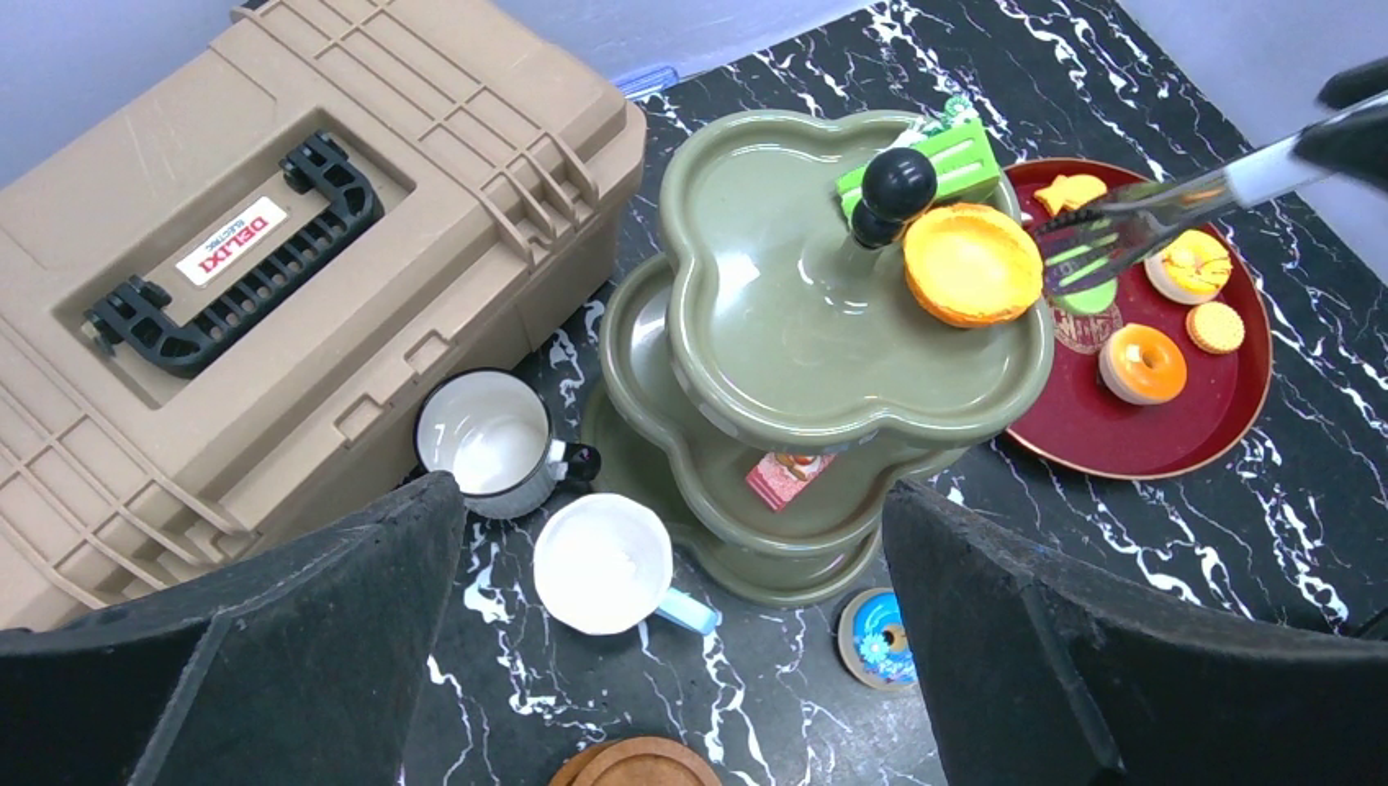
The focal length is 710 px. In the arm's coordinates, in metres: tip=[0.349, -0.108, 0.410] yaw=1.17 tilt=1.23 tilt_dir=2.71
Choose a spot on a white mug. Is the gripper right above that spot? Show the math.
White mug: at (604, 557)
Going straight down, the gripper lands at: (634, 595)
Gap right in the picture ≈ -0.018 m
Gap up in the picture ≈ 0.022 m
Picture right, in the arm's axes = (cos(yaw), sin(yaw)) = (cos(1.17), sin(1.17)) = (0.390, 0.921)
Picture up, in the arm's axes = (-sin(yaw), cos(yaw)) = (-0.921, 0.390)
Move = gap right · picture right + gap up · picture up = -0.018 · (0.390, 0.921) + 0.022 · (-0.921, 0.390) = (-0.027, -0.008) m
Goal = tip + move = (0.349, -0.108) + (-0.027, -0.008) = (0.322, -0.116) m
Length of the move = √((-0.027)² + (-0.008)²) = 0.028 m
Lined up (within 0.02 m)? 0.028 ≥ 0.02, so no
